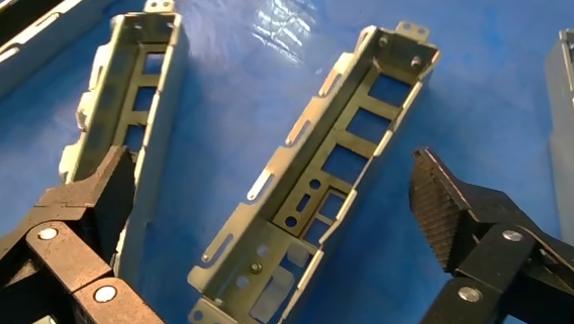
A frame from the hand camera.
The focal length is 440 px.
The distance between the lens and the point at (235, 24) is 8.2 in.
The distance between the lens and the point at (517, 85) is 7.3 in.
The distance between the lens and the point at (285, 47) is 8.0 in.
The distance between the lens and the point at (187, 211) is 6.6 in.
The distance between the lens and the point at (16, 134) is 7.0 in.
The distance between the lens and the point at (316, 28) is 8.2 in.
